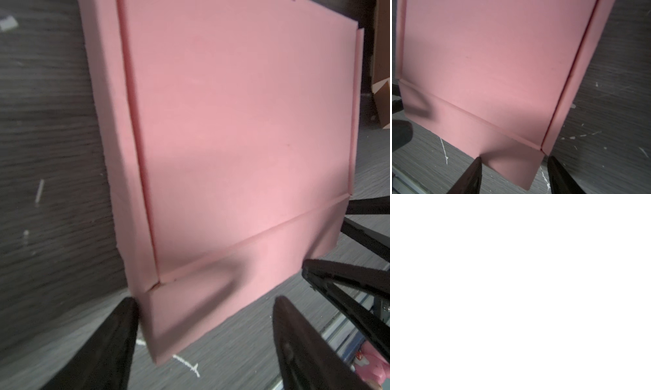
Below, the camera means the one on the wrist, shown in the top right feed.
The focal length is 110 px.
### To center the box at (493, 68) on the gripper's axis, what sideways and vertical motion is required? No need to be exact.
left: 1 cm and up: 7 cm

